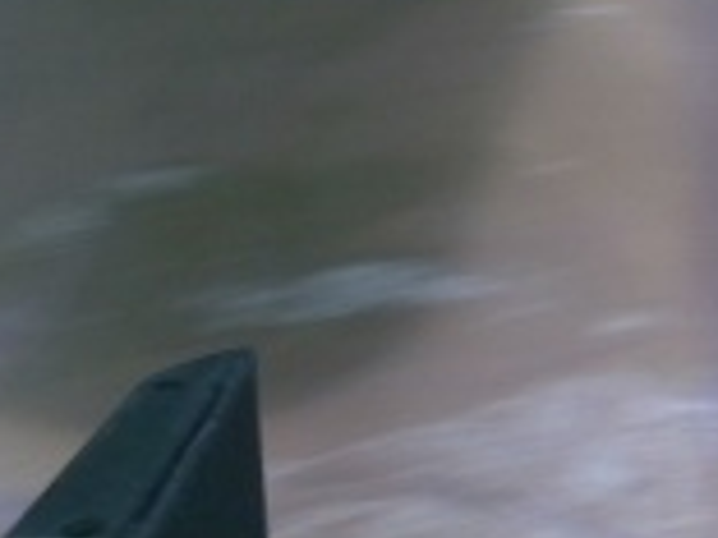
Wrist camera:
Between the spot at [117, 448] and the spot at [531, 420], the one that comes first in depth is the spot at [117, 448].
Taking depth into account, the spot at [144, 457] and the spot at [531, 420] are 0.162 m apart.
The spot at [89, 406] lies at roughly 0.219 m from the camera.
